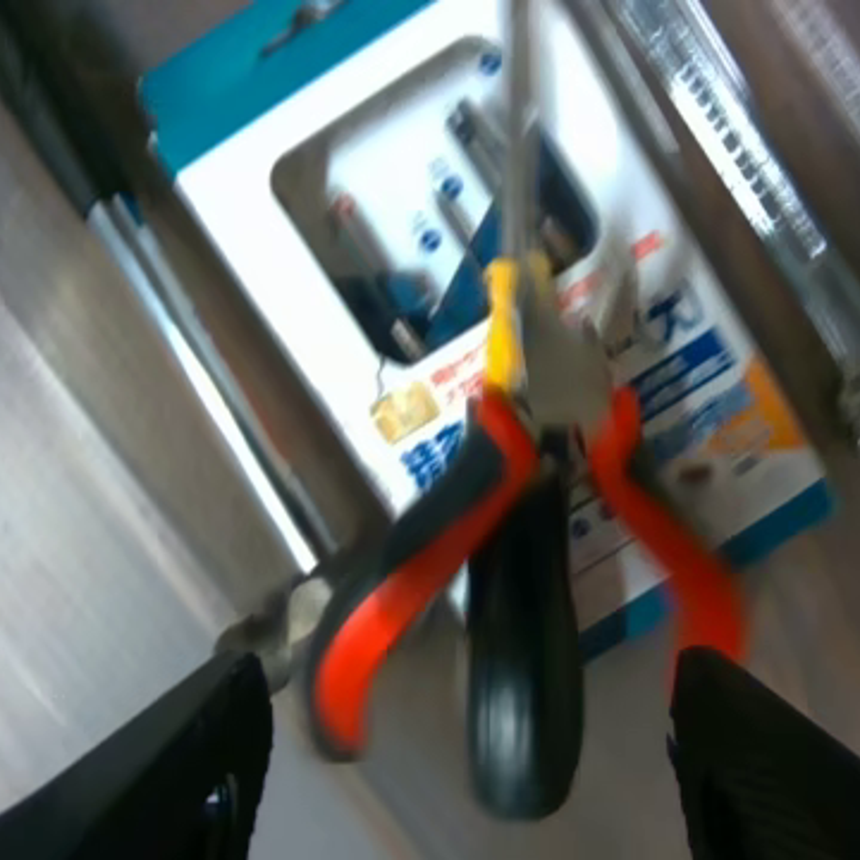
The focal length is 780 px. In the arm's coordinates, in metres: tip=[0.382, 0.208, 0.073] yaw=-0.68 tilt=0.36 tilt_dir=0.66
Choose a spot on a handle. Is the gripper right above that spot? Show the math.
Handle: at (455, 514)
Where the gripper would land: (426, 551)
Gap right in the picture ≈ 0.002 m
Gap up in the picture ≈ 0.018 m
Picture right, in the arm's axes = (cos(yaw), sin(yaw)) = (cos(-0.68), sin(-0.68)) = (0.778, -0.629)
Picture up, in the arm's axes = (-sin(yaw), cos(yaw)) = (0.629, 0.778)
Move = gap right · picture right + gap up · picture up = 0.002 · (0.778, -0.629) + 0.018 · (0.629, 0.778) = (0.013, 0.013) m
Target = tip + move = (0.382, 0.208) + (0.013, 0.013) = (0.395, 0.221) m
Distance to move = √(0.013² + 0.013²) = 0.018 m
Lined up (within 0.02 m)? 0.018 < 0.02, so yes
